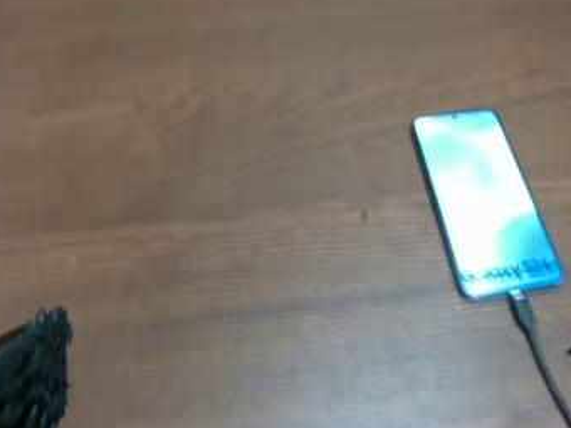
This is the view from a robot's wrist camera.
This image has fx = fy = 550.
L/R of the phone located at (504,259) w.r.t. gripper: Right
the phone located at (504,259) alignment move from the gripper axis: 12.3 centimetres to the right and 16.4 centimetres down
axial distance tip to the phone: 24.6 centimetres
